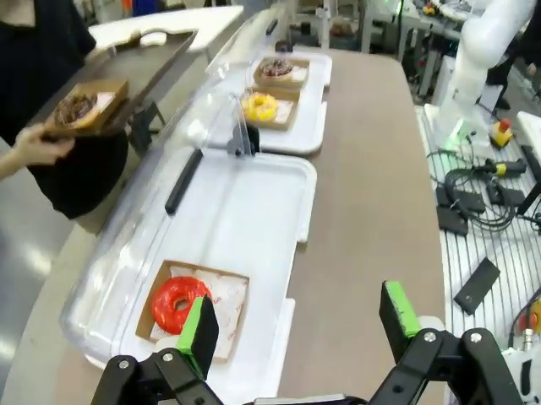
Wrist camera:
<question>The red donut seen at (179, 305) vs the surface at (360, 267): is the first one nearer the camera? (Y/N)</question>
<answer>Y</answer>
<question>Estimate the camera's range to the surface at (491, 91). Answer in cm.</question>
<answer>156.9 cm</answer>
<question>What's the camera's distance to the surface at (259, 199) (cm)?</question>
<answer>55.9 cm</answer>
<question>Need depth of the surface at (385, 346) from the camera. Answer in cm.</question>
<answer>39.5 cm</answer>
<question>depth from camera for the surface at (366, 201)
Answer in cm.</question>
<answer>55.7 cm</answer>
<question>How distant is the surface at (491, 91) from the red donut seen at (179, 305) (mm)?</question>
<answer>2191 mm</answer>
